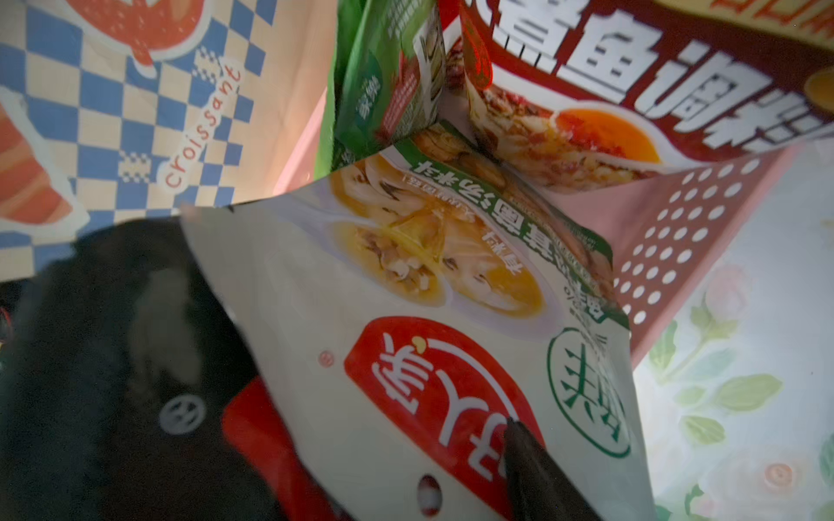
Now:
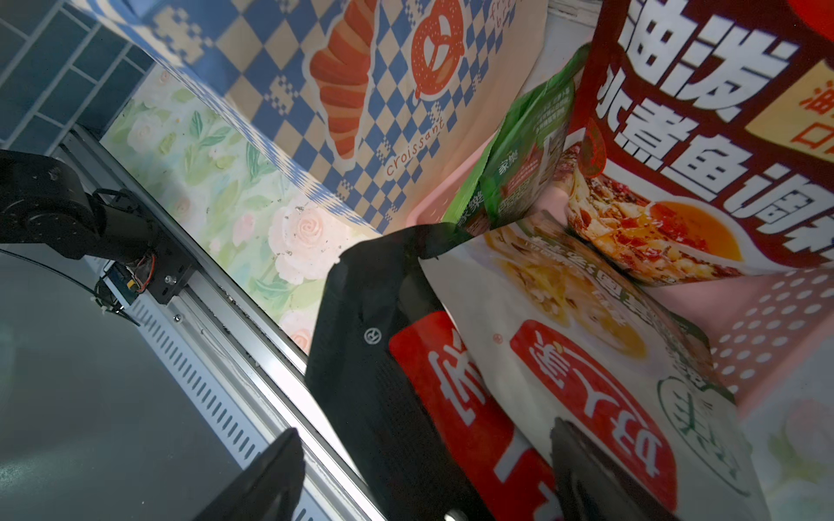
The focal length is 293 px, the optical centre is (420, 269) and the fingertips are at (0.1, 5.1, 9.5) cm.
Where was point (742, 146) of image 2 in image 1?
[648, 23]
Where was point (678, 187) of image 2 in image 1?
[580, 90]
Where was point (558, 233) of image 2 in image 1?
[456, 153]
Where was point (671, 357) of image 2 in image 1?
[569, 298]
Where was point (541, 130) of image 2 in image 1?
[403, 30]
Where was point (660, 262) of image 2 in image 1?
[578, 174]
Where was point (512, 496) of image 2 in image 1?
out of view
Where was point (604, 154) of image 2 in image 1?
[487, 58]
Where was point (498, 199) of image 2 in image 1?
[377, 147]
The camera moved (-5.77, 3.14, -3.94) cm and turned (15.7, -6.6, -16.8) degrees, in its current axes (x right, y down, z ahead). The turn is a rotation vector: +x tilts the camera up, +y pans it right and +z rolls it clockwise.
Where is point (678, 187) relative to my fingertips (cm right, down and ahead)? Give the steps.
In image 1: (580, 90)
Lens distortion: small
Without the rotation = (580, 90) rotated by (-15.7, 6.6, 16.8) degrees = (641, 231)
Shift in y = 231 - 187 = 44 px
Pixels from centre = 231 - 269 = -38 px
Depth = (focal length * move down - pixels from centre * move ahead) / shift = (293 * 3.14 - (-38) * (-3.94)) / 44 = (920.02 - 149.72) / 44 = 770.3 / 44 = 17.5 cm
Right of the camera ≈ 15.5 cm
Down from the camera ≈ -4.6 cm
From the fingertips = (right, down, depth) - fingertips = (15.5, -4.6, 17.5) - (0.1, 5.1, 9.5) = (15.4, -9.7, 8.0) cm
Would the fingertips close on that exact spot? no
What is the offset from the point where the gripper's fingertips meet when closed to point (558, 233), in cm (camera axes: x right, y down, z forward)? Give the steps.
In image 1: (456, 153)
Lens distortion: small
Without the rotation = (456, 153) rotated by (-15.7, 6.6, 16.8) degrees = (507, 255)
Shift in x = 507 - 558 = -51 px
Pixels from centre = 507 - 420 = 87 px
Depth = (focal length * move right - pixels from centre * move ahead) / shift = (293 * (-5.77) - 87 * (-3.94)) / (-51) = (-1690.61 - (-342.78)) / (-51) = -1347.83 / (-51) = 26.4 cm
Right of the camera ≈ 12.5 cm
Down from the camera ≈ -3.1 cm
From the fingertips = (right, down, depth) - fingertips = (12.5, -3.1, 26.4) - (0.1, 5.1, 9.5) = (12.4, -8.2, 16.9) cm
Would the fingertips close on that exact spot? no
